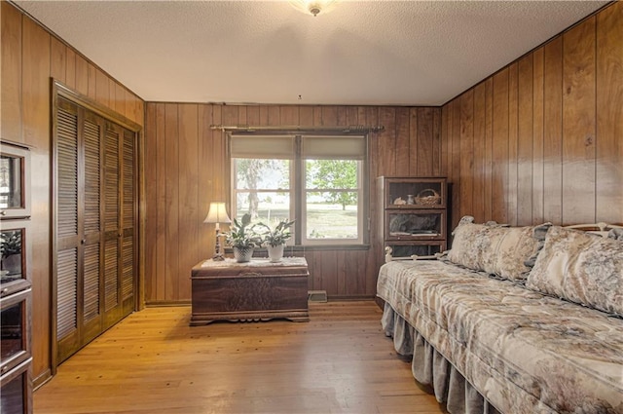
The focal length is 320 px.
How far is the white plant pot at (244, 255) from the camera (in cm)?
344.9
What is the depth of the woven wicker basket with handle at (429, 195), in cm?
372.5
